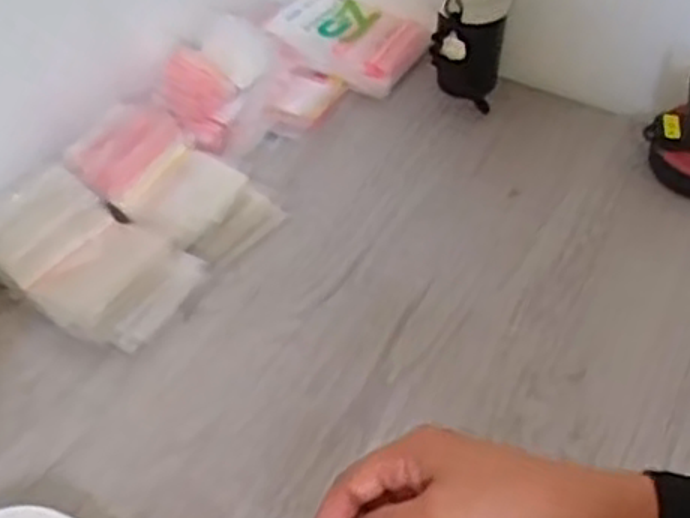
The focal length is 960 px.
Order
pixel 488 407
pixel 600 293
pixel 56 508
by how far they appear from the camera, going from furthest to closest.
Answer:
pixel 600 293 → pixel 488 407 → pixel 56 508

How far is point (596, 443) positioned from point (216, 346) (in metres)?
0.33

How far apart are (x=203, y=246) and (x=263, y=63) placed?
0.25 m

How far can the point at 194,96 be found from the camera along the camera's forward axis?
3.303 feet

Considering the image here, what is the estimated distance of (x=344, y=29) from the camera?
1.11 metres

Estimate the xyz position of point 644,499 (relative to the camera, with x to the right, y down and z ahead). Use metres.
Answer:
(0.137, 0.110, 0.437)

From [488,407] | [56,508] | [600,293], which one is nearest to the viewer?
[56,508]

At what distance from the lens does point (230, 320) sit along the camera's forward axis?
0.87m

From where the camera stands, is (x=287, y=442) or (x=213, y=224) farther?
(x=213, y=224)

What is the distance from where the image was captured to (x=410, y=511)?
17.10 inches

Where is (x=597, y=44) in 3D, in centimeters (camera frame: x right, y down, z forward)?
(29.1, -24.7, 108.7)

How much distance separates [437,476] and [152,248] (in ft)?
1.63

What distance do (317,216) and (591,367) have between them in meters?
0.30

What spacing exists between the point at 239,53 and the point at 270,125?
0.275 ft

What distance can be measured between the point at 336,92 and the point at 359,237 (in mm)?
221

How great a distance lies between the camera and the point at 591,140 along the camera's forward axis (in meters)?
1.03

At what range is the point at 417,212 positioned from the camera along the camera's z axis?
0.94 metres

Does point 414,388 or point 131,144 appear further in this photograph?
point 131,144

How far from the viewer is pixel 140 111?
0.95 m

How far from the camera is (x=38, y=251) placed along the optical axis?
2.858 feet

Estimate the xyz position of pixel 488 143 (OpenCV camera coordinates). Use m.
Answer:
(0.154, -0.125, 1.023)

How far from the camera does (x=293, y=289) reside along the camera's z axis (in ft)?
2.92

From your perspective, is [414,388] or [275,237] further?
[275,237]
